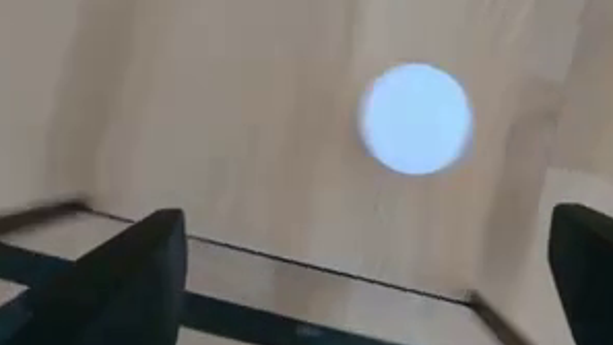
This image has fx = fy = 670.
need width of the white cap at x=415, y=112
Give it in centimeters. 4.6cm.
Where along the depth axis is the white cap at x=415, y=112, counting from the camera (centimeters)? 27.7cm.
